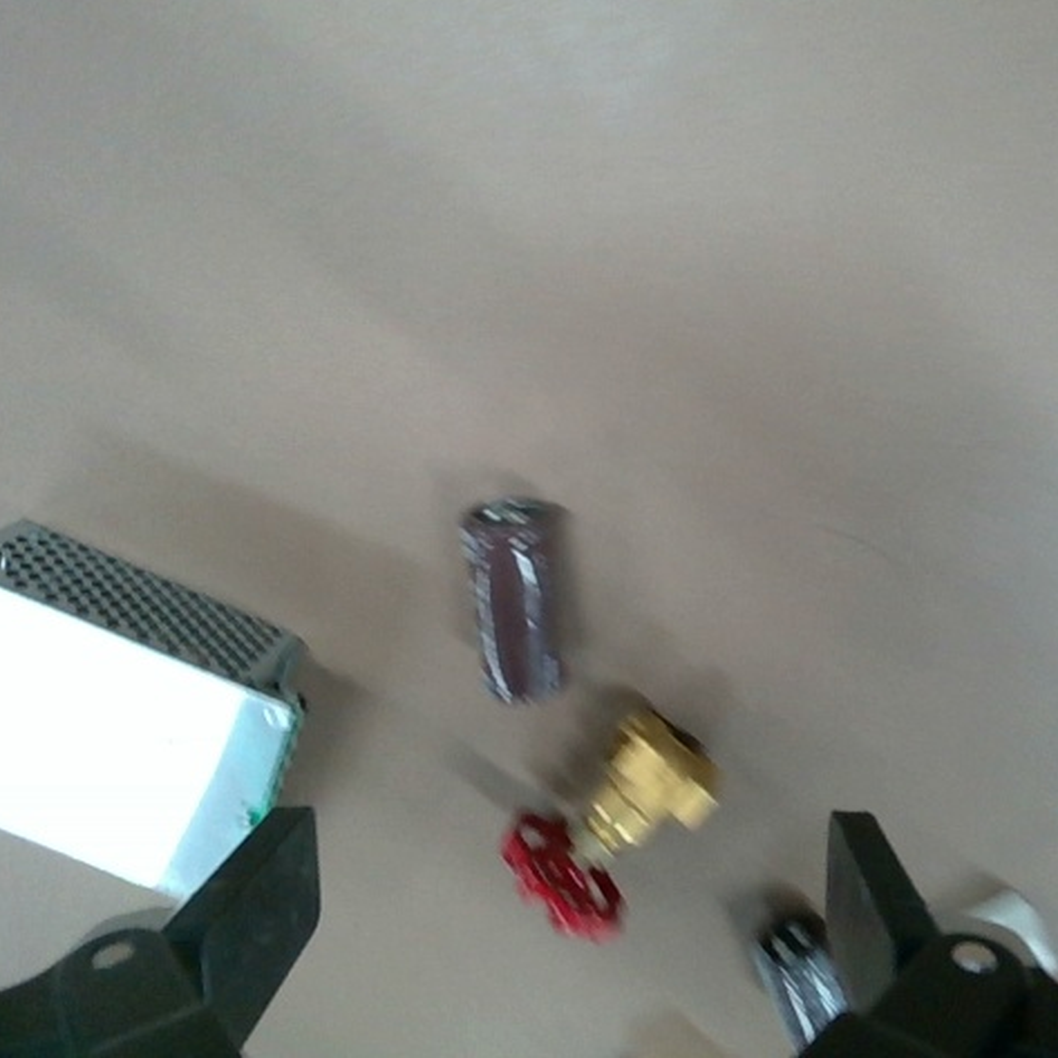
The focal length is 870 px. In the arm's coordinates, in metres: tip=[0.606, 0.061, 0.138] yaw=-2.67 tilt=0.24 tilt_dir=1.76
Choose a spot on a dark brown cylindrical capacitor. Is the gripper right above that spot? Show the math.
Dark brown cylindrical capacitor: at (508, 533)
Going straight down, the gripper lands at: (623, 583)
Gap right in the picture ≈ -0.033 m
Gap up in the picture ≈ 0.026 m
Picture right, in the arm's axes = (cos(yaw), sin(yaw)) = (cos(-2.67), sin(-2.67)) = (-0.891, -0.454)
Picture up, in the arm's axes = (-sin(yaw), cos(yaw)) = (0.454, -0.891)
Move = gap right * picture right + gap up * picture up = -0.033 * (-0.891, -0.454) + 0.026 * (0.454, -0.891) = (0.041, -0.008) m
New position = tip + move = (0.606, 0.061) + (0.041, -0.008) = (0.647, 0.053) m
Length of the move = sqrt(0.041^2 + (-0.008)^2) = 0.042 m
Lined up (within 0.02 m)? 0.042 >= 0.02, so no
